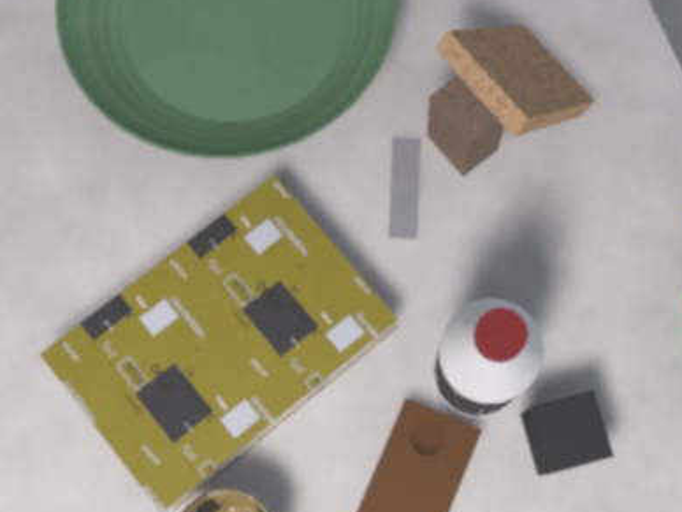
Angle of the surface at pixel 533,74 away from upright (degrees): 47°
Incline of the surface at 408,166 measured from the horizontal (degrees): 0°
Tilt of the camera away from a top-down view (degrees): 17°
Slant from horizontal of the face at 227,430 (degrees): 0°
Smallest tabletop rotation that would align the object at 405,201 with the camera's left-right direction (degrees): 87°
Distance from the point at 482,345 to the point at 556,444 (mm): 141 mm
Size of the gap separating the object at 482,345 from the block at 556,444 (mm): 11 mm
